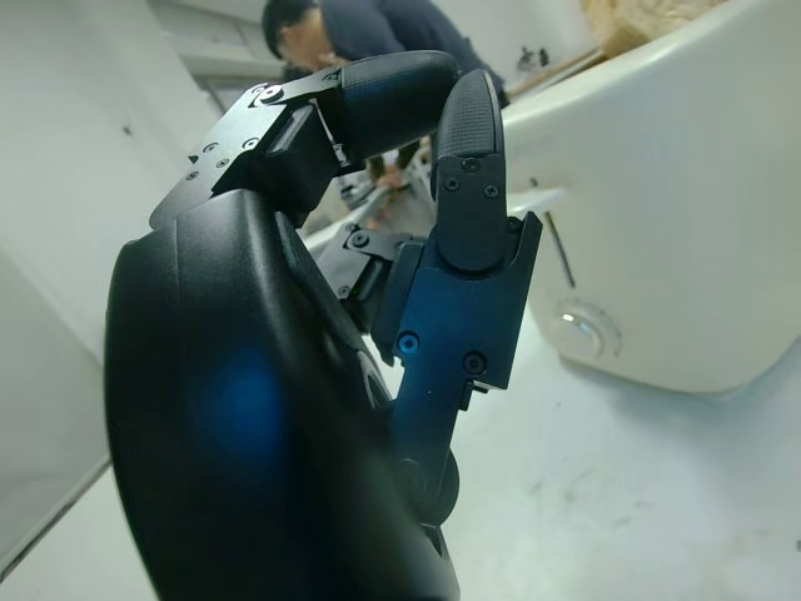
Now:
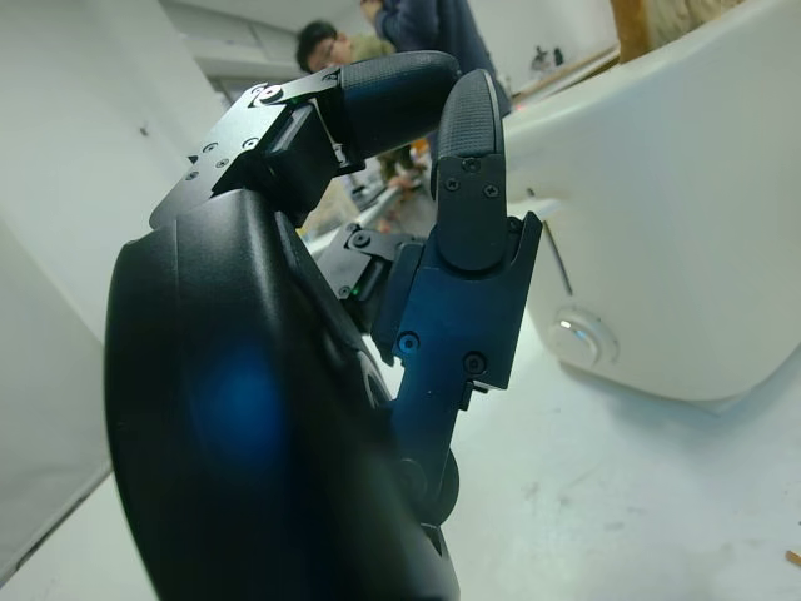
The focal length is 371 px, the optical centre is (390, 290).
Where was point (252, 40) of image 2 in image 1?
[238, 38]
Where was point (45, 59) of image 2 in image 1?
[28, 57]
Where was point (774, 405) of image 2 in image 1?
[776, 395]
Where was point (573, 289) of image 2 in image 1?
[576, 282]
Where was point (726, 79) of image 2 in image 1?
[731, 66]
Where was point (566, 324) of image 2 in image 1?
[568, 318]
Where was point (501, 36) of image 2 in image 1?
[489, 37]
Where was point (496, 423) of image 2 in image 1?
[496, 420]
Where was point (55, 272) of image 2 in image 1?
[38, 274]
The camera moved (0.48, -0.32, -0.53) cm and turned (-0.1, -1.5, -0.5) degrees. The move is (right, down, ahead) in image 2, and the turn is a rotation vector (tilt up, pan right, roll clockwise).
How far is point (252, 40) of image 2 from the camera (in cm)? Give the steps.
In image 1: (238, 38)
Lens distortion: small
Without the rotation = (238, 38) rotated by (0.1, 1.5, 0.5) degrees = (251, 38)
Disparity in y = 38 - 40 = -2 px, too small to triangulate
Depth by eye ~ 316.1 cm
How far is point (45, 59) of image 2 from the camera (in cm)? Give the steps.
In image 1: (28, 57)
Lens distortion: too large to triangulate
Depth by eye ~ 168.6 cm
